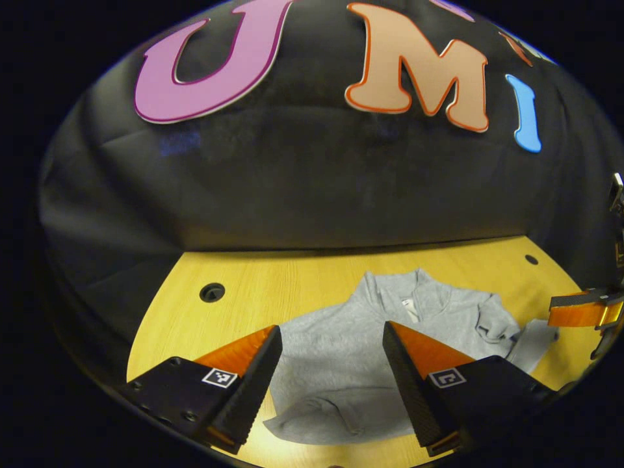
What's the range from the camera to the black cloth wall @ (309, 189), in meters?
0.348 m.

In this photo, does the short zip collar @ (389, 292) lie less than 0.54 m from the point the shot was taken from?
Yep.

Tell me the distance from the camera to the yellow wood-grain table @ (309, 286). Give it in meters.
0.356 m.

